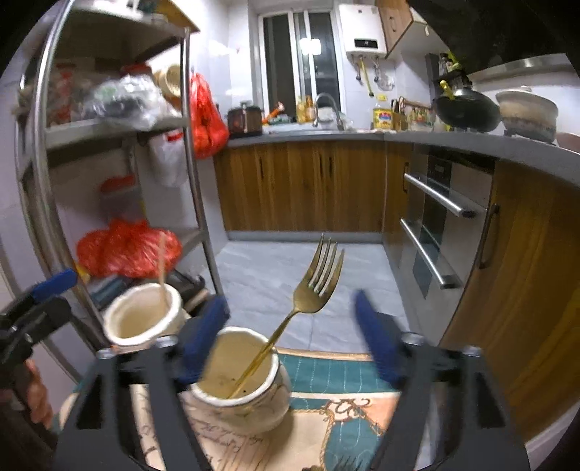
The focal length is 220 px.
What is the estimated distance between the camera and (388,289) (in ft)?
3.666

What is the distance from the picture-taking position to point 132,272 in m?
0.476

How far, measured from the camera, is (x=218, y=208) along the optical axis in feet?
5.350

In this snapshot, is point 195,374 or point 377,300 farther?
point 377,300

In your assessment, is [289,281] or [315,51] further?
[315,51]

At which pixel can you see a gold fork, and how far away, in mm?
(311, 290), 155 mm

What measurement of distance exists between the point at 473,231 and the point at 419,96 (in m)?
1.498

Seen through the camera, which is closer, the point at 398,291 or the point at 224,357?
the point at 224,357

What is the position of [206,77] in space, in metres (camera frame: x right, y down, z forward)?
(-0.634, -1.222, 1.264)

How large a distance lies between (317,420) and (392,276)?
1.175 metres

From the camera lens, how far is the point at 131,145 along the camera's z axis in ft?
2.357

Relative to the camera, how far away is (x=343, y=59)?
142.3 centimetres

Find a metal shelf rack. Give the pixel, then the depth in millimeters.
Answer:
(195, 188), 752 millimeters

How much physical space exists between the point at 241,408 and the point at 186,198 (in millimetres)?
1286

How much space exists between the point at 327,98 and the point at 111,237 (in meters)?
1.923

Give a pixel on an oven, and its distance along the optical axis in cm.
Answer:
(431,231), 67.5 cm

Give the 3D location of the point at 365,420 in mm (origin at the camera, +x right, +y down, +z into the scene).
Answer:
(78, 188, 166)

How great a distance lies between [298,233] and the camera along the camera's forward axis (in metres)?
1.638

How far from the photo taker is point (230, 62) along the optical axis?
4.860ft

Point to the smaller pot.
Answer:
(246, 395)

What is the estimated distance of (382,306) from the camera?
100.5 centimetres
